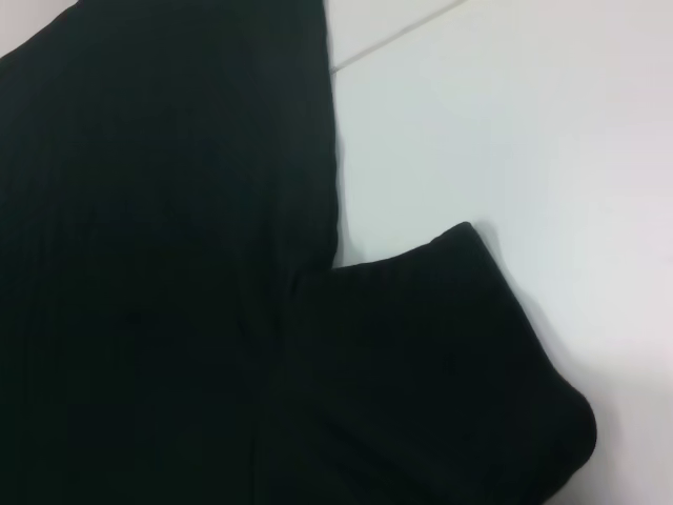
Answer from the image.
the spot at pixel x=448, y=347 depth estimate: 26.1 cm
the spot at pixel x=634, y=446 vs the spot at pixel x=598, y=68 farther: The spot at pixel x=598, y=68
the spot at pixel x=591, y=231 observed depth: 24.8 cm
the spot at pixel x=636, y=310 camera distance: 22.7 cm
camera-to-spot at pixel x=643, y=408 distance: 21.5 cm
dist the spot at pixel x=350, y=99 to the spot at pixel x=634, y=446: 22.9 cm
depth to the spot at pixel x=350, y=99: 35.9 cm
